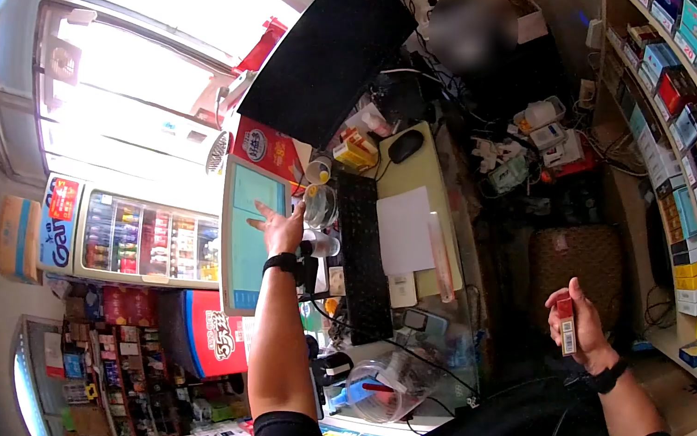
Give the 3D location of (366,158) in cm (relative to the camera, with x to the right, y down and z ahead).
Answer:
(5.3, -17.6, 83.4)

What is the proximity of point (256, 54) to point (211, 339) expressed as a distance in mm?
1966

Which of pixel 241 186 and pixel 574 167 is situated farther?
pixel 574 167

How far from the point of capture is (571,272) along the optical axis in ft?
2.514

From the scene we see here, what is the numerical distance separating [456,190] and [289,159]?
55.1cm

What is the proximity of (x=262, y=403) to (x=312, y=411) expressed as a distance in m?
0.067

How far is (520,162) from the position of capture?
3.233 feet

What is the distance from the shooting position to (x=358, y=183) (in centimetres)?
79.6

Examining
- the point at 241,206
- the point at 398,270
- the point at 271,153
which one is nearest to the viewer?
the point at 241,206

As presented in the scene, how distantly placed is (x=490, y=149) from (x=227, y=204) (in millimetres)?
1022

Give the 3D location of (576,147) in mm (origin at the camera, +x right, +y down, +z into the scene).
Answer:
(916, -298, 864)

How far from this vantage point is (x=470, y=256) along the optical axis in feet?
2.717

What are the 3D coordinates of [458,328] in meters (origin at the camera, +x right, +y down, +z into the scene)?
(0.309, 0.319, 0.730)

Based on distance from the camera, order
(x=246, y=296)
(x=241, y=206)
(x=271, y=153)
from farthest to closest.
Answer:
(x=271, y=153)
(x=241, y=206)
(x=246, y=296)

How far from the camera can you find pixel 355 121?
0.829 metres

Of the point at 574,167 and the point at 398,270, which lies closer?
the point at 398,270

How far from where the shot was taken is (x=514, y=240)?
129.3 centimetres

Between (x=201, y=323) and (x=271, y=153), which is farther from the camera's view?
(x=201, y=323)

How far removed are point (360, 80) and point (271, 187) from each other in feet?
1.407

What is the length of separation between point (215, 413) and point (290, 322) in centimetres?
302.5

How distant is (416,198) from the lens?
726 mm

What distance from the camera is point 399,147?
786mm

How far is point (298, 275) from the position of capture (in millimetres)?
495
